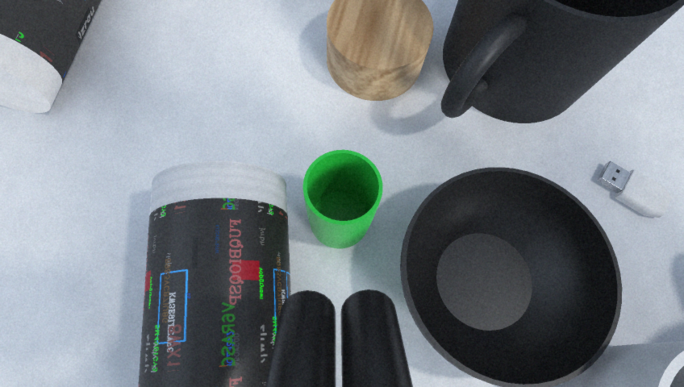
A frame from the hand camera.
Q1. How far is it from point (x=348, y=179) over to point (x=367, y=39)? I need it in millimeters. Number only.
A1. 73

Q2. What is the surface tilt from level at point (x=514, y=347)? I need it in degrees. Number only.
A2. 42

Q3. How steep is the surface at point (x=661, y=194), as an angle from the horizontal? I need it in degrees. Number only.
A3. 7

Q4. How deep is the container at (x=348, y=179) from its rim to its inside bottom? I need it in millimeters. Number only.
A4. 46

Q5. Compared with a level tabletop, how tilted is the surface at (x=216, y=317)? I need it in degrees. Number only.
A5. 8

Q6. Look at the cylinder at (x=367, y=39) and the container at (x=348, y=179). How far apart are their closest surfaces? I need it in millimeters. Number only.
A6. 55

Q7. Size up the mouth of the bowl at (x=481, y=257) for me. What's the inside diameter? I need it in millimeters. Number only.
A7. 86

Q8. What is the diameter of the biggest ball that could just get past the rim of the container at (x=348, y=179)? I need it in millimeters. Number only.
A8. 29

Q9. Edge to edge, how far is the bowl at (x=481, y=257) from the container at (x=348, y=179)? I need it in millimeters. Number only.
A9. 15

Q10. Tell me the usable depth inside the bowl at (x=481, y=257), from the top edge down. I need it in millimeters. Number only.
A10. 32

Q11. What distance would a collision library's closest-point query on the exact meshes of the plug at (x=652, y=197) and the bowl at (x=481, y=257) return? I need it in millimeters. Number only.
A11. 45

